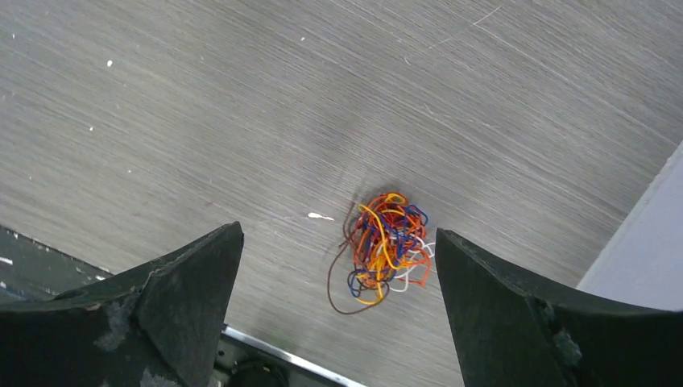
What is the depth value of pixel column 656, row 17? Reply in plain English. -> Approximately 0.318 m.
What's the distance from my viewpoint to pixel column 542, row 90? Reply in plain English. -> I'd estimate 0.328 m.
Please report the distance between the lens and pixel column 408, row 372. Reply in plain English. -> 0.389 m, roughly.
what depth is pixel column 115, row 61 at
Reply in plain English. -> 0.308 m.
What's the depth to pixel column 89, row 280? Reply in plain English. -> Around 0.351 m.
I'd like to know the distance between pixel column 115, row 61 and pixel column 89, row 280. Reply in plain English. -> 0.218 m
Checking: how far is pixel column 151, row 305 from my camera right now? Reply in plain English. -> Around 0.081 m.
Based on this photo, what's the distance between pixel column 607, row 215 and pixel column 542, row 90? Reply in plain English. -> Around 0.151 m, point to point.
